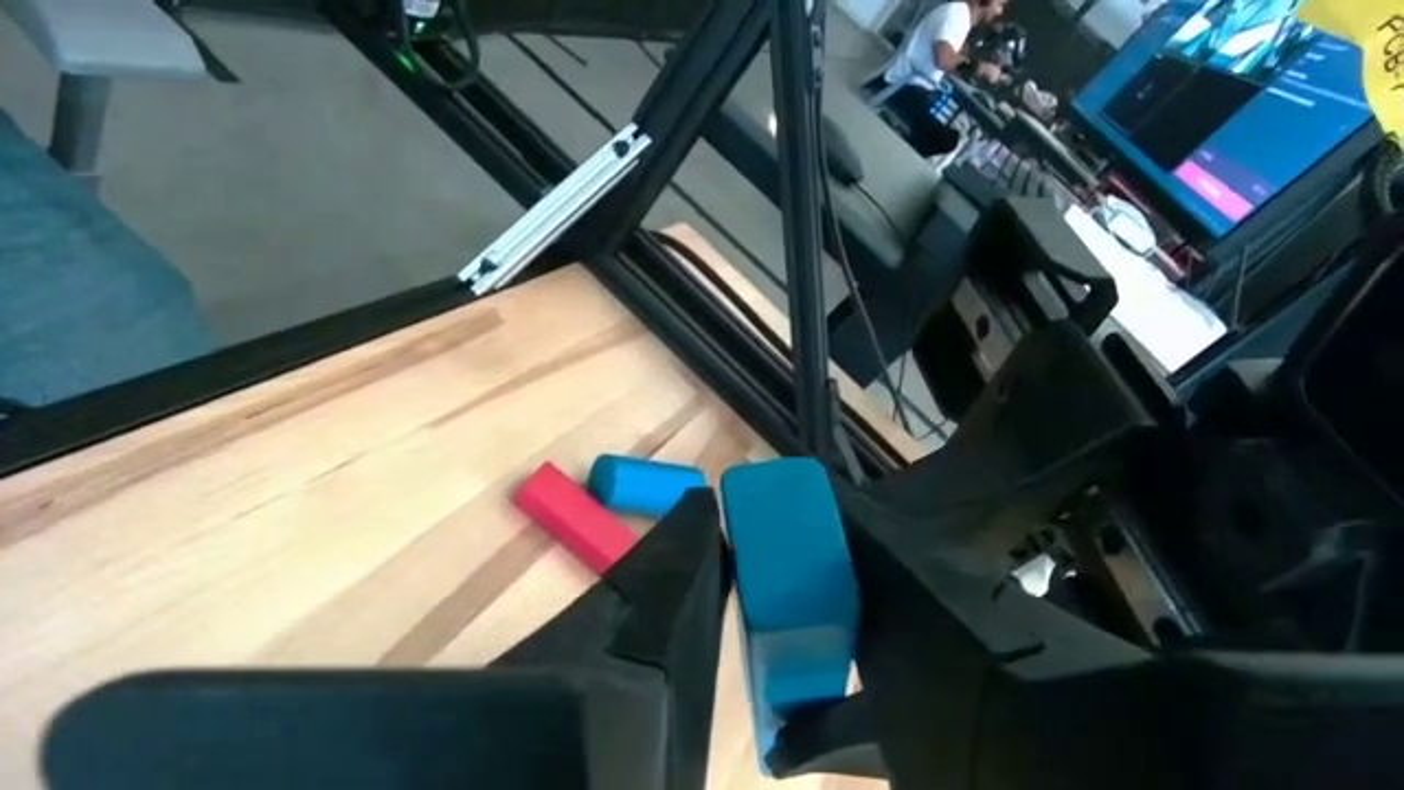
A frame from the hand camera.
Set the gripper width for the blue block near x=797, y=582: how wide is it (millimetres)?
15 mm

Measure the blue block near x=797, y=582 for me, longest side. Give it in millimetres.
34 mm

